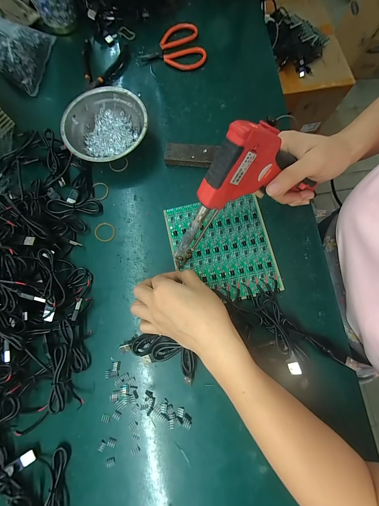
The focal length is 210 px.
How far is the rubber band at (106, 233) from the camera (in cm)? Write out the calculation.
Opposite edges: (94, 232), (115, 232)
Physical size ≈ 3.3 cm
Size in the image = 115 - 94 = 21 px
Distance = focal length × physical size / size in the image = 210 × 3.3 / 21 = 33.0 cm
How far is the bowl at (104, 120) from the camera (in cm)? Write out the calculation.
Opposite edges: (59, 124), (148, 124)
Physical size ≈ 13.8 cm
Size in the image = 148 - 59 = 89 px
Distance = focal length × physical size / size in the image = 210 × 13.8 / 89 = 32.6 cm
